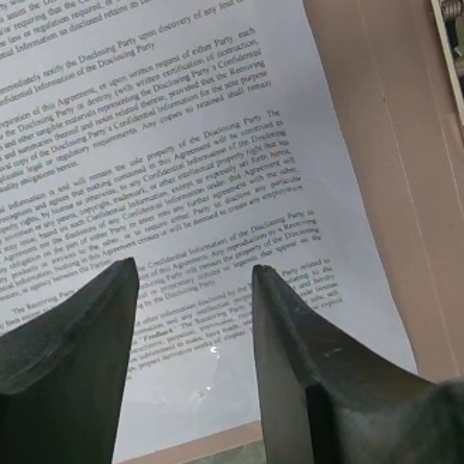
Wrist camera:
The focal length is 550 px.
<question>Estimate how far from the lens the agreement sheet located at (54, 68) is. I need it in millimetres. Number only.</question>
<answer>229</answer>
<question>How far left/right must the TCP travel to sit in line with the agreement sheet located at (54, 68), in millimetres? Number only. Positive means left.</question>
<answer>62</answer>
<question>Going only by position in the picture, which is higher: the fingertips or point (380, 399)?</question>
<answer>the fingertips</answer>
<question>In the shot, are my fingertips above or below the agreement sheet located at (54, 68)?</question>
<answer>below</answer>
